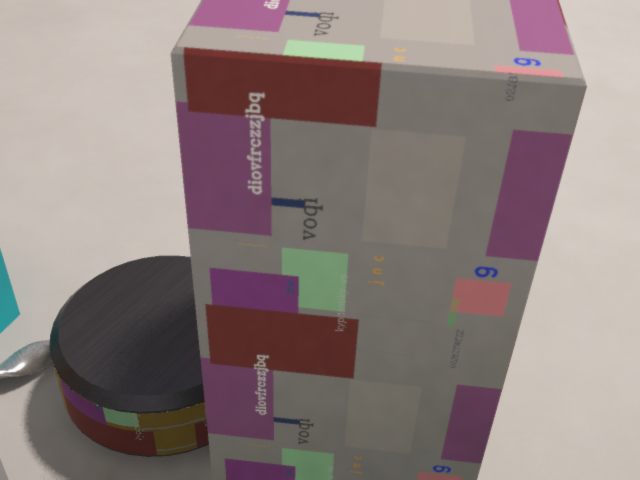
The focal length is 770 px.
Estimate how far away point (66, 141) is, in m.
0.47
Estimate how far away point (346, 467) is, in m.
0.18
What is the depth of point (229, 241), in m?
0.14
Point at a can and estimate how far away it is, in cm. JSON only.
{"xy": [133, 358], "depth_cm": 28.9}
